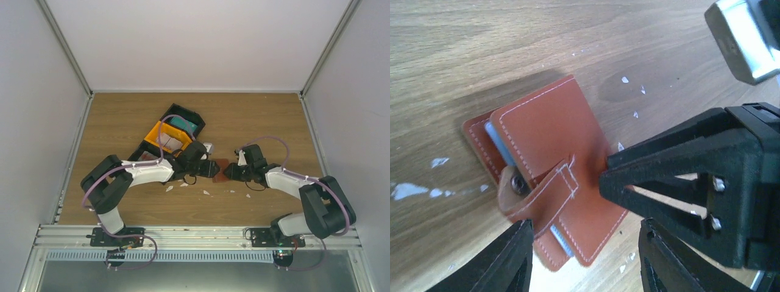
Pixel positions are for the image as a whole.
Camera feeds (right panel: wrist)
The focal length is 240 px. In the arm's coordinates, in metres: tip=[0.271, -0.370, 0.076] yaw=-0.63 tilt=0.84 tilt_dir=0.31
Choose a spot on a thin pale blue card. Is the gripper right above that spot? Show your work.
Thin pale blue card: at (492, 135)
Spot straight below the gripper: (552, 226)
Offset right in the image ≈ -0.029 m
Offset up in the image ≈ 0.047 m
Image right, in the arm's axes = (cos(yaw), sin(yaw)) = (cos(-0.63), sin(-0.63)) = (0.808, -0.589)
Image up, in the arm's axes = (-sin(yaw), cos(yaw)) = (0.589, 0.808)
Move = offset right × image right + offset up × image up = -0.029 × (0.808, -0.589) + 0.047 × (0.589, 0.808) = (0.004, 0.055) m
Goal = tip + move = (0.271, -0.370) + (0.004, 0.055) = (0.275, -0.315) m
Distance to move = √(0.004² + 0.055²) = 0.055 m
Lined up (within 0.02 m)? 0.055 ≥ 0.02, so no
